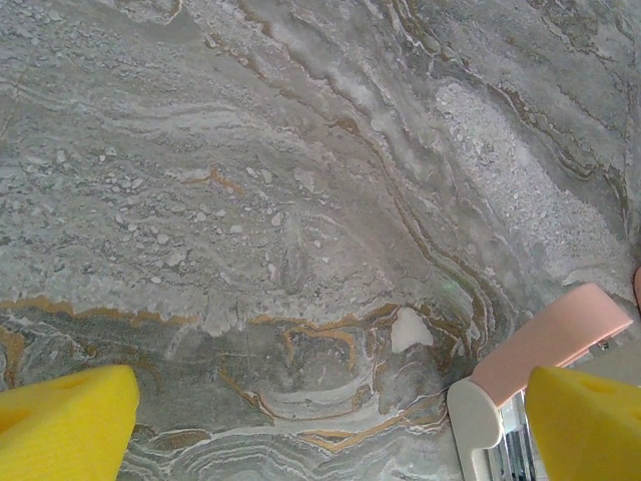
Operator: is the point at <14, 228> closer than 6 centimeters to the camera
Robot: No.
Operator: is the point at <482, 126> closer than 9 centimeters to the camera
Robot: No.
Operator: is the point at <282, 379> closer than 30 centimeters to the camera
Robot: Yes.
Operator: is the point at <263, 297> closer than 32 centimeters to the camera
Robot: Yes.
Operator: is the point at <473, 360> closer than 40 centimeters to the camera
Robot: Yes.
